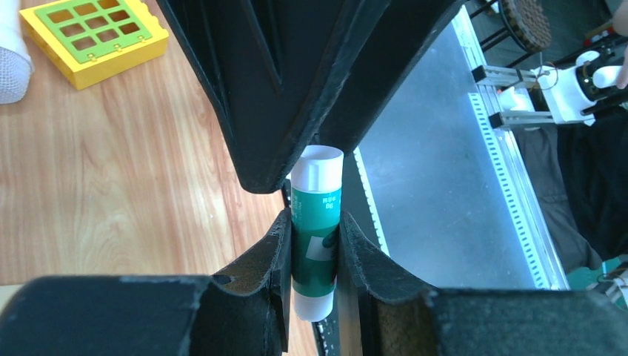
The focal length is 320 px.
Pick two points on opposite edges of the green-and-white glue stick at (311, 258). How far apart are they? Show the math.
True size ≈ 7.3 cm
Edges: (308, 320), (318, 145)
Size in the image = sqrt((318 - 308)^2 + (320 - 145)^2) = 175 px
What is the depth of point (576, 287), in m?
0.730
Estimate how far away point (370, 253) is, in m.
0.094
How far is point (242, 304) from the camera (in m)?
0.045
